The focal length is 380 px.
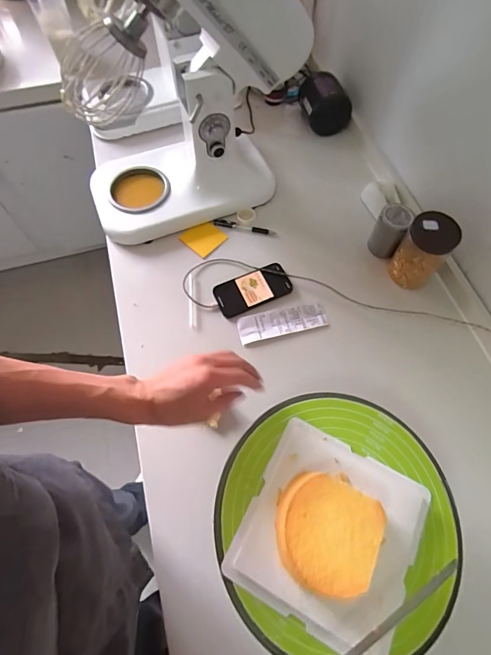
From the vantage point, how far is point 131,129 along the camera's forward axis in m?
0.916

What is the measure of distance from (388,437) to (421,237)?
352mm

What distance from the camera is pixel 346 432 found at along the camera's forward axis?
52.6 cm

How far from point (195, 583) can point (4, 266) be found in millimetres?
1505

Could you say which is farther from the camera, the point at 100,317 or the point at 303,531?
the point at 100,317

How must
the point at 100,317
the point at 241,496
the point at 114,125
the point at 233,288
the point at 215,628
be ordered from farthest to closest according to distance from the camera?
1. the point at 100,317
2. the point at 114,125
3. the point at 233,288
4. the point at 215,628
5. the point at 241,496

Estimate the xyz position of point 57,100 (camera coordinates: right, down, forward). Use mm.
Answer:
(-531, -646, 1034)

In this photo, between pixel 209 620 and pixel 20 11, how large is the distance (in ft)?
5.546

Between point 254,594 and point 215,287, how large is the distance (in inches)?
18.90

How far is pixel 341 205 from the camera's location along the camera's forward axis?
0.837 m

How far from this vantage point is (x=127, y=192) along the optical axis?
0.794 metres

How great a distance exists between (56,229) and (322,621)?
1.508 m

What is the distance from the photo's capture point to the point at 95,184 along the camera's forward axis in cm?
81.7

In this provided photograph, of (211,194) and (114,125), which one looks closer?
(211,194)

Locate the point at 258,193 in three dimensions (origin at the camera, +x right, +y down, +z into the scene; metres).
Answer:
(0.029, -0.302, 0.825)

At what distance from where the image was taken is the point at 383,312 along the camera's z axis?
0.705m

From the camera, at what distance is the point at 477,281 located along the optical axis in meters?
0.697

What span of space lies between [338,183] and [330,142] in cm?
15.1

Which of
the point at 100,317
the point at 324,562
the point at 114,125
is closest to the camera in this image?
the point at 324,562

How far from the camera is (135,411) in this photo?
442 millimetres

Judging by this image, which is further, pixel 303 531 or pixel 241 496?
pixel 241 496

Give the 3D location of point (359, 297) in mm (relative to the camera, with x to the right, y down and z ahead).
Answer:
(233, -67, 769)

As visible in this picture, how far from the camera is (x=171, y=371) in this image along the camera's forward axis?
0.469m
